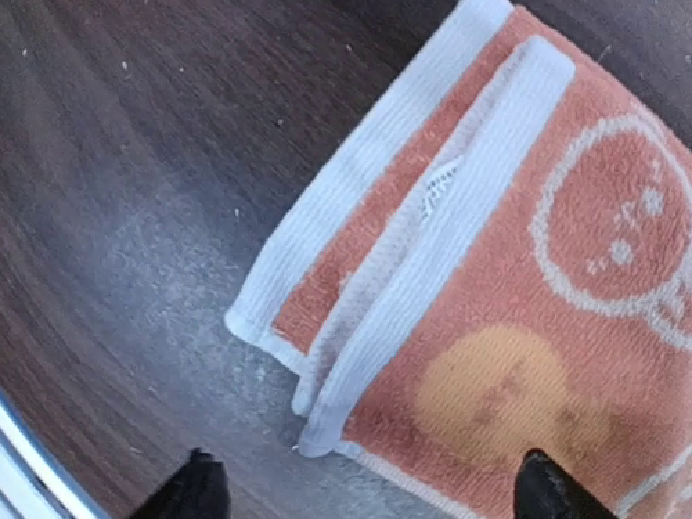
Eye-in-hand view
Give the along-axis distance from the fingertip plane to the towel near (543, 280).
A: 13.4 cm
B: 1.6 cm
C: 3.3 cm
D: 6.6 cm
C
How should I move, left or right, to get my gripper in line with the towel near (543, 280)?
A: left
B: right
B
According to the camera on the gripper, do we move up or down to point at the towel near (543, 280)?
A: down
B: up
B
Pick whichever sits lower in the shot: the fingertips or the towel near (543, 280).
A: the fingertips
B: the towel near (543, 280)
A
